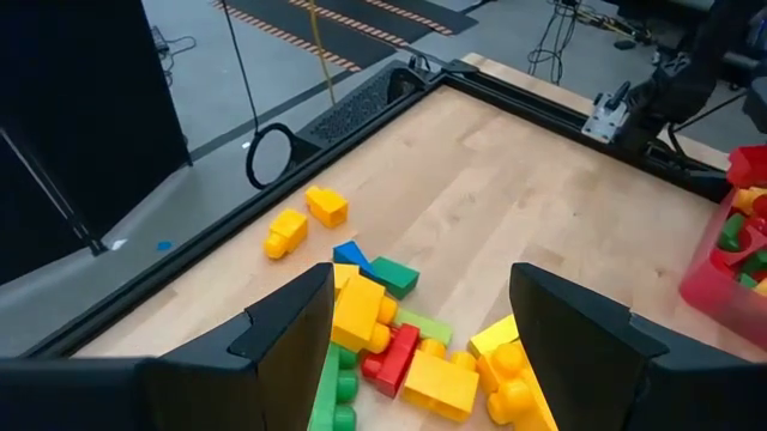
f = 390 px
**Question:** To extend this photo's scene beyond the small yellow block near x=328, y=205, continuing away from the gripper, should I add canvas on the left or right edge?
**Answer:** left

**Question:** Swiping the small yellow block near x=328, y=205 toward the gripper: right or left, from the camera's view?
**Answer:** right

